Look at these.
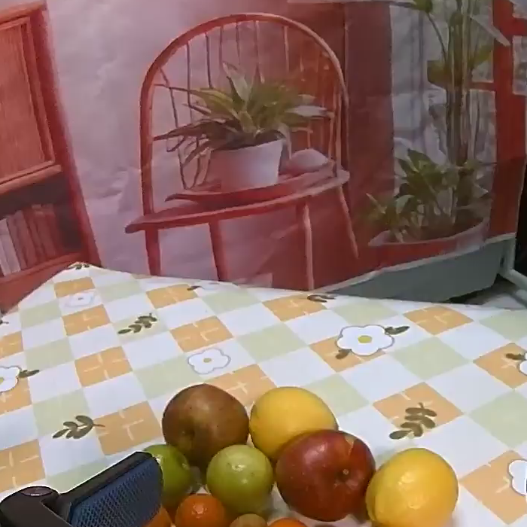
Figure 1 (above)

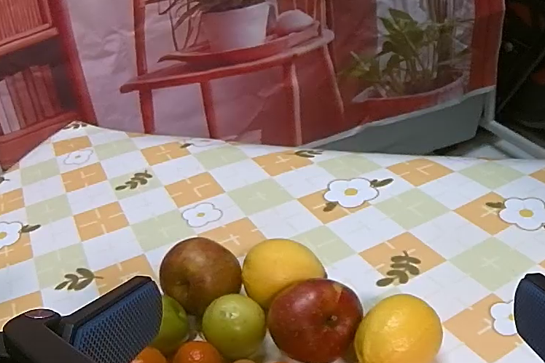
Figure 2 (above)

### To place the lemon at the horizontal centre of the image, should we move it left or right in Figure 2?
Left.

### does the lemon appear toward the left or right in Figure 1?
Right.

